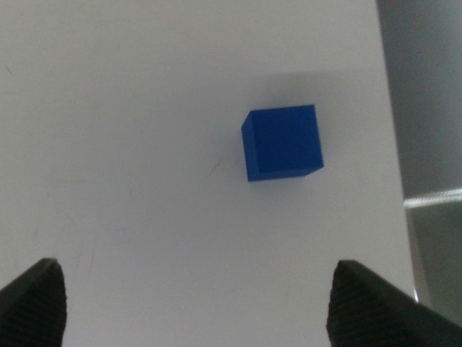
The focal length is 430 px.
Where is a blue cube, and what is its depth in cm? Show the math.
Position in the image: (282, 142)
Edges: (244, 147), (319, 138)
Size in pixels = √((319 - 244)² + (147 - 138)²) = 76 px
True size ≈ 6.0 cm
Distance = focal length × true size / size in pixels = 430 × 6.0 / 76 = 33.9 cm
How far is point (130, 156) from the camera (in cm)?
37.7
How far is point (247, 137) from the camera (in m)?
0.350
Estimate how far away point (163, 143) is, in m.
0.379
